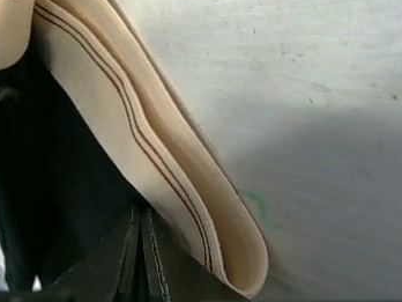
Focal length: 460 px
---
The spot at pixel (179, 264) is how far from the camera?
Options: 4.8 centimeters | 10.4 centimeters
10.4 centimeters
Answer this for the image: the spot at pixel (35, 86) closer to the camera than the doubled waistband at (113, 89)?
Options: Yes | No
No
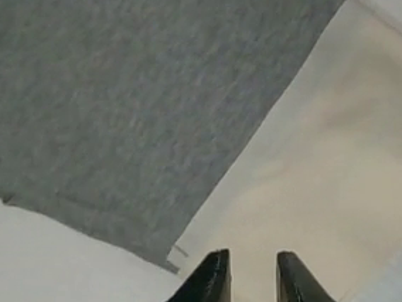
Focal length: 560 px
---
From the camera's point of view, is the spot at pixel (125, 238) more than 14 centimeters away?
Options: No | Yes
Yes
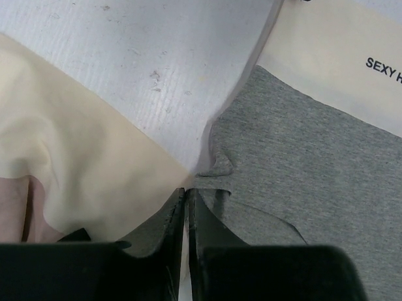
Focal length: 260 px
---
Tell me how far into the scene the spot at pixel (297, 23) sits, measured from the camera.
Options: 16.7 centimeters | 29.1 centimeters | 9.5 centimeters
16.7 centimeters
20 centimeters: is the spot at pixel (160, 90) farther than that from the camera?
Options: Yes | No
No
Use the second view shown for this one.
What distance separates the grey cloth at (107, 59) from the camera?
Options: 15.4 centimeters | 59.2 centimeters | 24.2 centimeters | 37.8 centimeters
24.2 centimeters
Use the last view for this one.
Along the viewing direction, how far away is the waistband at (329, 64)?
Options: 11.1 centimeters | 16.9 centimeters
16.9 centimeters
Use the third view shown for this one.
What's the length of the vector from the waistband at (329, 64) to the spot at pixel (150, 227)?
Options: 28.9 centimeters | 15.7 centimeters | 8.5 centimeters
15.7 centimeters
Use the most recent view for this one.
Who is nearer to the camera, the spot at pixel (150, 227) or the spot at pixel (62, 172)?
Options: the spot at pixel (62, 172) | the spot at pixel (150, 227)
the spot at pixel (150, 227)
